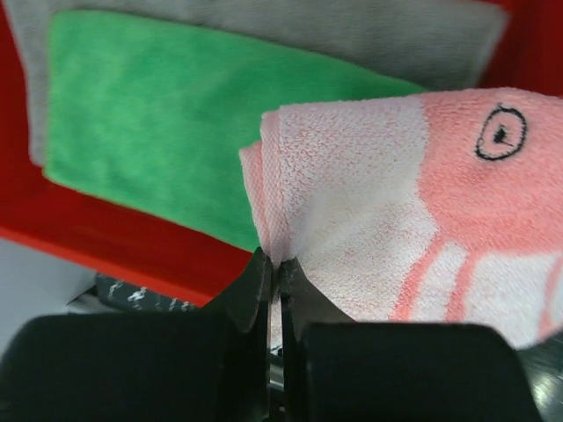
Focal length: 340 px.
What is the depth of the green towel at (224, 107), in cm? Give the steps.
Real size ≈ 14.0 cm
Edge pixels: (195, 229), (241, 36)
Size in the image = √((241 - 195)² + (229 - 36)²) = 198 px
Depth = focal length × real size / size in the image = 340 × 14.0 / 198 = 24.0 cm
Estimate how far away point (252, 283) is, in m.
0.101
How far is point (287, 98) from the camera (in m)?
0.214
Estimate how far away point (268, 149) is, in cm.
12.9
